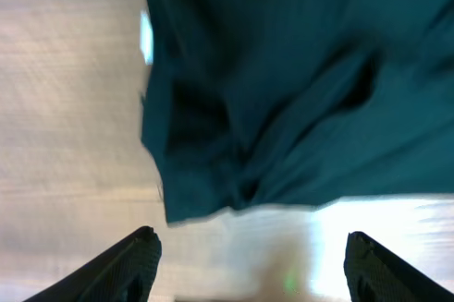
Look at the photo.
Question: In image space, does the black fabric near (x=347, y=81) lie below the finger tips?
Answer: No

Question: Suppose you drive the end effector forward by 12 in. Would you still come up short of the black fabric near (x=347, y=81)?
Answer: No

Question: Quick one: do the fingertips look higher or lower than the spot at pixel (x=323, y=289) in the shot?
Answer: Higher

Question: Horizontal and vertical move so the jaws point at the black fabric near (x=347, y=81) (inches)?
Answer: 2.7 in to the right, 0.5 in up

